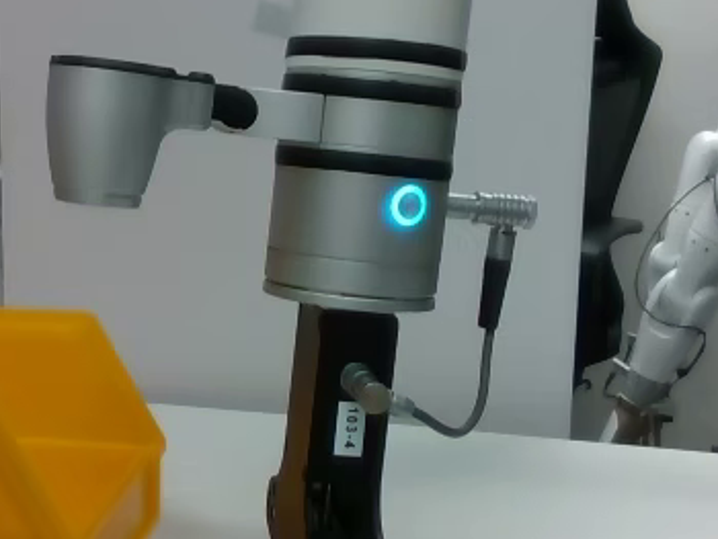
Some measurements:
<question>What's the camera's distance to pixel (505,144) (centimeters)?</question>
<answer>83.6 centimeters.</answer>
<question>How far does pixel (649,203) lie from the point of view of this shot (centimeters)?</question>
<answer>274.9 centimeters.</answer>
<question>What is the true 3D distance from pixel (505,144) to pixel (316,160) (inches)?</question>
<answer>19.3 inches.</answer>
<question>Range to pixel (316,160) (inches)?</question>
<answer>14.2 inches.</answer>
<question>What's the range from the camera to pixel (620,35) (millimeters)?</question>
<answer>2660 millimeters.</answer>
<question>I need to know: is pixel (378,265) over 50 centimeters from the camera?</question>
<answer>No.</answer>
